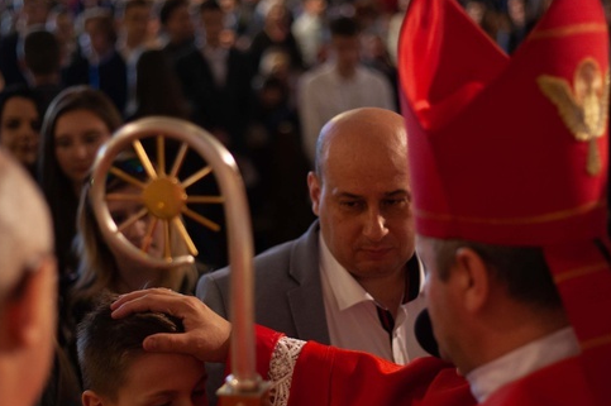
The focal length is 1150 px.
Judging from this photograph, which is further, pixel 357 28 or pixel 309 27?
pixel 309 27

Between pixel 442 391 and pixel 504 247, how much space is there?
453 mm

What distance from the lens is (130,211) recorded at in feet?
10.8

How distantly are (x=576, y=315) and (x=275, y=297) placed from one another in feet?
4.16

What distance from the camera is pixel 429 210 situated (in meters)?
1.72

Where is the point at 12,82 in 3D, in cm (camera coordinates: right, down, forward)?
(-219, -90, 858)

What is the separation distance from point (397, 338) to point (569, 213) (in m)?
1.24

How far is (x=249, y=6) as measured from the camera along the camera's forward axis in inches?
580

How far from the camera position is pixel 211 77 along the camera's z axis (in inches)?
311

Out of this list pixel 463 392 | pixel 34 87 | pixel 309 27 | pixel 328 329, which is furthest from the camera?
pixel 309 27

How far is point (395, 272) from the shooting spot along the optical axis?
2831 mm

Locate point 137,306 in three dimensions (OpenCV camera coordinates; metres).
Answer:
(-0.29, 0.18, 2.00)

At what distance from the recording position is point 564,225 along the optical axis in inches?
64.4

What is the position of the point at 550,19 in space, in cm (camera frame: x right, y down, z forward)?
(35, -26, 164)

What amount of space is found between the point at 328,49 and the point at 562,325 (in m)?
9.05

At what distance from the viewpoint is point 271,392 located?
2.17 meters

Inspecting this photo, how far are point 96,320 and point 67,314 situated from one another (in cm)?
115

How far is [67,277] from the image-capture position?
355 centimetres

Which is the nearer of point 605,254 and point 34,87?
point 605,254

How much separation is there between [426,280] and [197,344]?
0.50 meters

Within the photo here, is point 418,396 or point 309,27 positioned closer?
point 418,396

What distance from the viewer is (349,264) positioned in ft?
8.94

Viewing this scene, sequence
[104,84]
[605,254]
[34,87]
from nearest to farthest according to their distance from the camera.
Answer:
[605,254], [34,87], [104,84]
